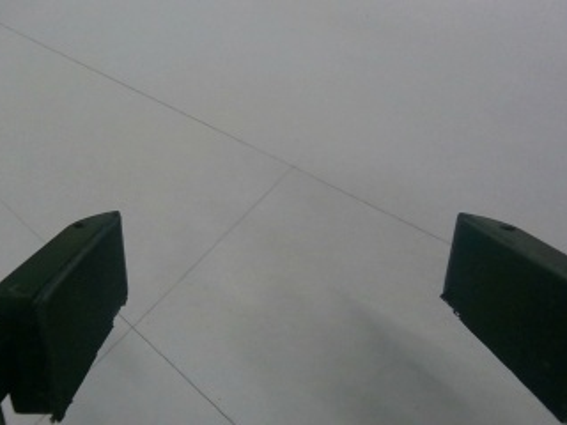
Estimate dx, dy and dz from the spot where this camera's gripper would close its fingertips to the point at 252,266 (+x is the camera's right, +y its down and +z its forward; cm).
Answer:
(-1.1, 1.4, 3.2)

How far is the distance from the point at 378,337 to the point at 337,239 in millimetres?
39

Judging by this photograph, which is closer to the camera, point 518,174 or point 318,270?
point 318,270

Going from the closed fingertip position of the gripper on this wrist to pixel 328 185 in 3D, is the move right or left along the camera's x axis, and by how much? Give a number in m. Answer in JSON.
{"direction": "right", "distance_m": 0.020}

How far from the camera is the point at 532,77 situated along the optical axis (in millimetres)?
210

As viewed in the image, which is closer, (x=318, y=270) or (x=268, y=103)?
(x=318, y=270)

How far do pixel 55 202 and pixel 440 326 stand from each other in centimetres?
16.5

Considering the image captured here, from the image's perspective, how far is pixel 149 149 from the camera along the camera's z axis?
187mm

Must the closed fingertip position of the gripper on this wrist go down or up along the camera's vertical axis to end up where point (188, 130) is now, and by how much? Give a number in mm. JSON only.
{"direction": "up", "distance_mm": 49}

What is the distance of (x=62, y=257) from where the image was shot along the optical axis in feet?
0.23

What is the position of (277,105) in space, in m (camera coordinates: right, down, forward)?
(-0.004, -0.057, 0.204)

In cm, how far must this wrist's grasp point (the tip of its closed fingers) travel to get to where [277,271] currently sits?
3.4

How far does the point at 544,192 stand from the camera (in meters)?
0.16

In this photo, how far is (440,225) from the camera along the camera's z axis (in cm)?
15.4

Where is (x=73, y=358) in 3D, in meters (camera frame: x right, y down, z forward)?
(-0.039, 0.027, 0.068)

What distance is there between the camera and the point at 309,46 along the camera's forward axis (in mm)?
238

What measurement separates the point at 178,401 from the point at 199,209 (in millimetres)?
76

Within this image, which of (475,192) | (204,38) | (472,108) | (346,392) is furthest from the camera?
(204,38)

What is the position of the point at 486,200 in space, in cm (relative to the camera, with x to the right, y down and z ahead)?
(8.0, -0.5, 16.1)

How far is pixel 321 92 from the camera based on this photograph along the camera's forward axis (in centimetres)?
20.9

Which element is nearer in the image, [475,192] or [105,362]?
[105,362]

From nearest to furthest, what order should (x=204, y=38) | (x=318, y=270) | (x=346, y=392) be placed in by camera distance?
1. (x=346, y=392)
2. (x=318, y=270)
3. (x=204, y=38)

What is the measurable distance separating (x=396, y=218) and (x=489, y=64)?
0.405 feet

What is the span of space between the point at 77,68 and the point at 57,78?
1.4 centimetres

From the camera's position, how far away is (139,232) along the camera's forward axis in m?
0.16

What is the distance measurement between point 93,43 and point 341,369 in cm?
25.9

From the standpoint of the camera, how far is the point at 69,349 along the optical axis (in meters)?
0.07
